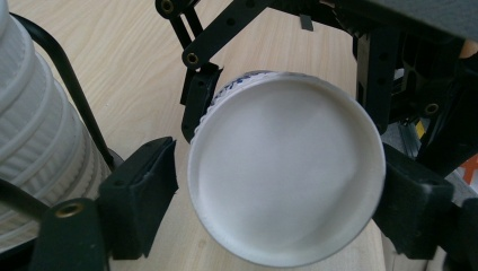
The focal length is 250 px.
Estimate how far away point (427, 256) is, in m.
0.067
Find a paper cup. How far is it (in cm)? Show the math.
Pixel: (285, 167)
Endpoints: (189, 154), (382, 186)
Size in pixels = √((382 - 189)² + (186 - 154)²) = 196 px
Physical size ≈ 5.9 cm
Distance = focal length · physical size / size in pixels = 250 · 5.9 / 196 = 7.5 cm
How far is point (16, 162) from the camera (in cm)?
8.4
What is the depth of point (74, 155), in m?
0.114
